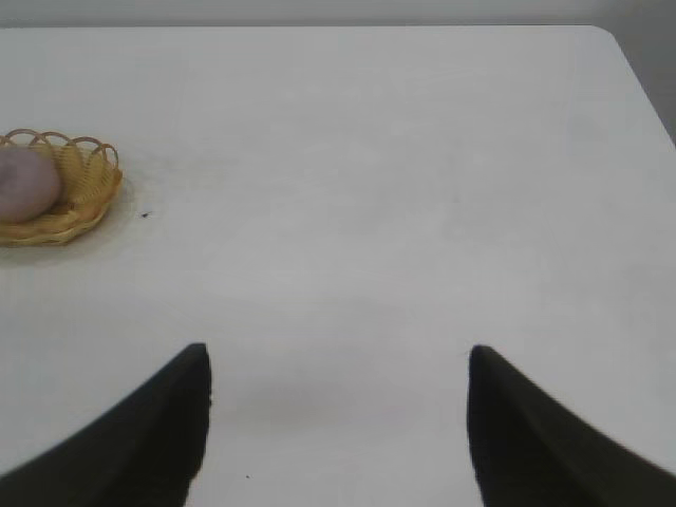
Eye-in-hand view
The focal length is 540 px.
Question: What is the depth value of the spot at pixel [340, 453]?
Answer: Approx. 326 millimeters.

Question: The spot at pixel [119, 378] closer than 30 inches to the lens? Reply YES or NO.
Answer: YES.

